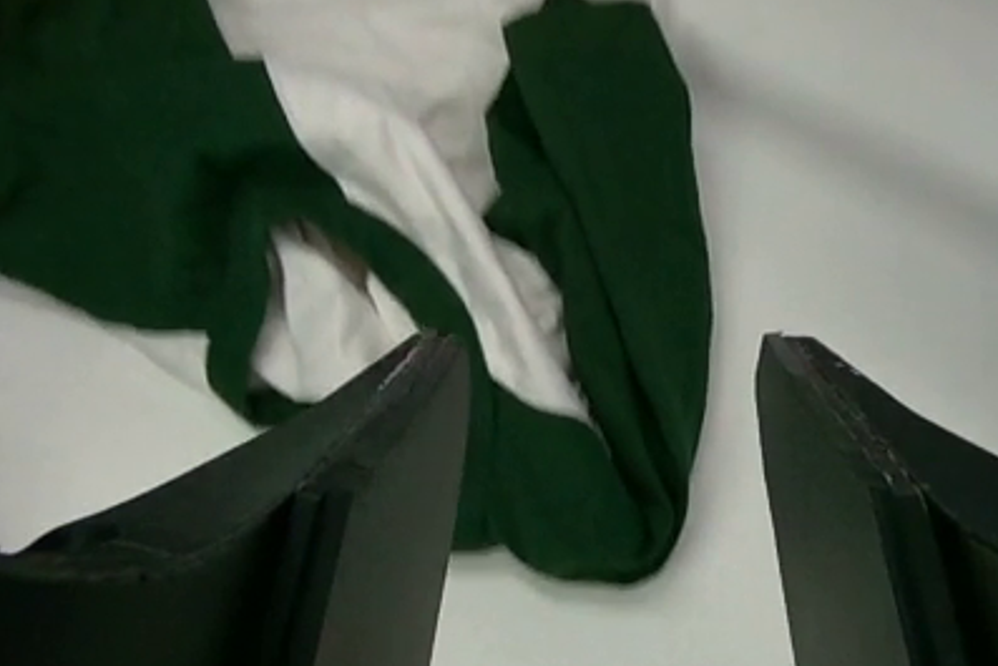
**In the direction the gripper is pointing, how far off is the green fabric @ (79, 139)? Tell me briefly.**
9.9 inches.

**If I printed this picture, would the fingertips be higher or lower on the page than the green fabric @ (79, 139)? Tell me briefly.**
In the picture, the fingertips appear lower than the green fabric @ (79, 139).

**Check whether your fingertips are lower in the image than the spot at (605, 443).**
No.

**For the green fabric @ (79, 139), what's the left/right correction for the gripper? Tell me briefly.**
10.0 inches left or so.

